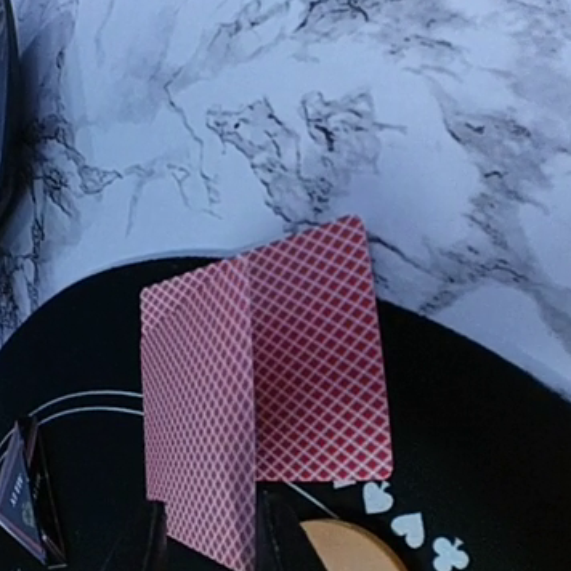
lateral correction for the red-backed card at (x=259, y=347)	right
